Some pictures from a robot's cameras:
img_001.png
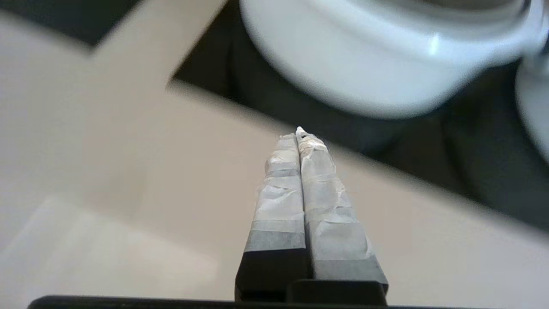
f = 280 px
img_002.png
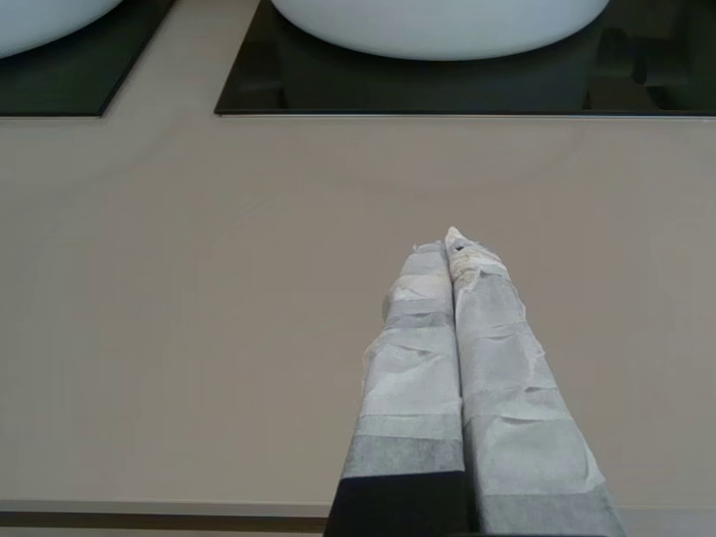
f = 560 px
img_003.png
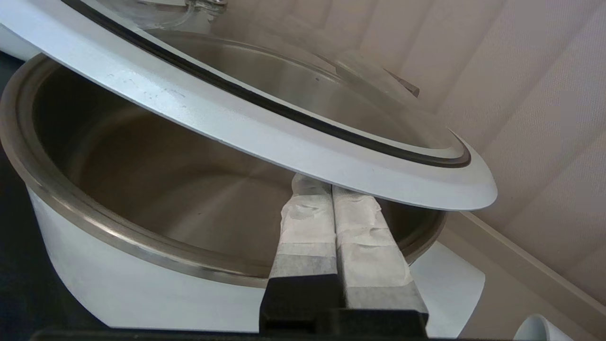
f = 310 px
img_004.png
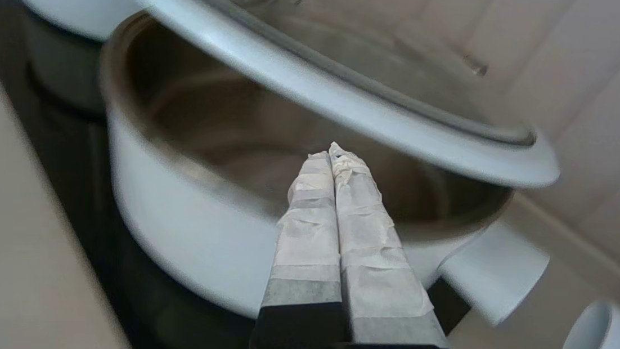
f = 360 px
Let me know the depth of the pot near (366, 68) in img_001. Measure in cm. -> 24.9 centimeters
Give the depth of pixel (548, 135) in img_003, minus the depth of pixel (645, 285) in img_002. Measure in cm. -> 5.4 centimeters
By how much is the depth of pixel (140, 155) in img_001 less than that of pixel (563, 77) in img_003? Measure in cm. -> 6.8 centimeters
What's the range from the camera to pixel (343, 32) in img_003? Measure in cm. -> 47.2 centimeters
